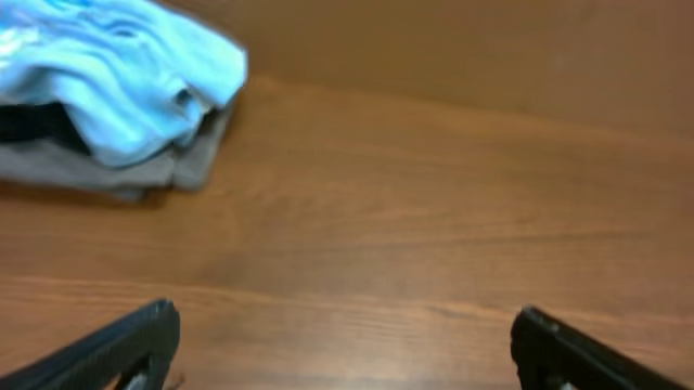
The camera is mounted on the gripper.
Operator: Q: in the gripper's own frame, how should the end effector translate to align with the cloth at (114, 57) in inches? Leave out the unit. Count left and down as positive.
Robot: (8.4, -1.8)
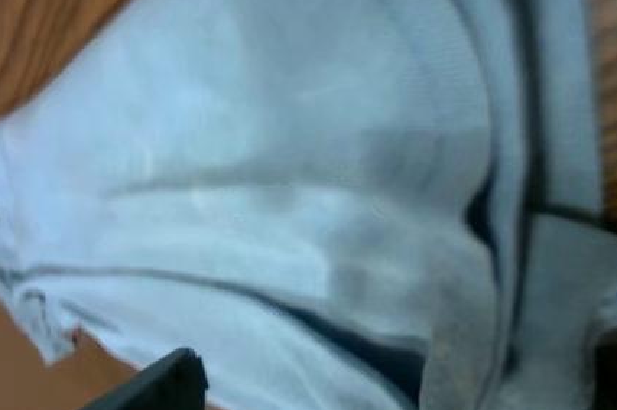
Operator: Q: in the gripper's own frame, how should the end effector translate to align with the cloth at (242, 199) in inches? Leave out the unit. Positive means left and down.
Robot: (1.4, -0.8)
